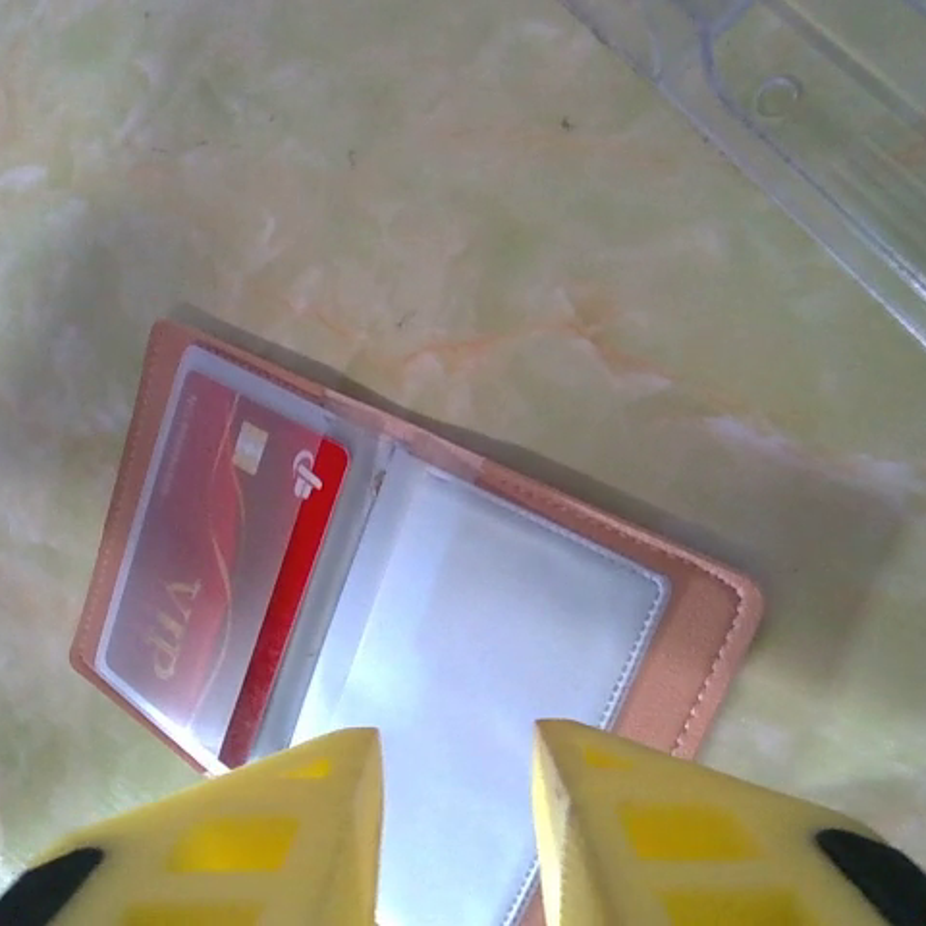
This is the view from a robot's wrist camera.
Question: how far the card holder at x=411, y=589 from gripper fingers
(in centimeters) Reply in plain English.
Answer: Distance is 6.7 centimeters.

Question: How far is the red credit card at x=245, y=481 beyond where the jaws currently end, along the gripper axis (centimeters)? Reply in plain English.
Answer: That'd be 9.4 centimeters.

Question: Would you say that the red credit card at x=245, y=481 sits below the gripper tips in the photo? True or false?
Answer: False.

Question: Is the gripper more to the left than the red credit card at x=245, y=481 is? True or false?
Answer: false

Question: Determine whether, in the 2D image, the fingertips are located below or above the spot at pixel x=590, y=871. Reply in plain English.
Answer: The fingertips appear above the spot at pixel x=590, y=871 in the 2D image.

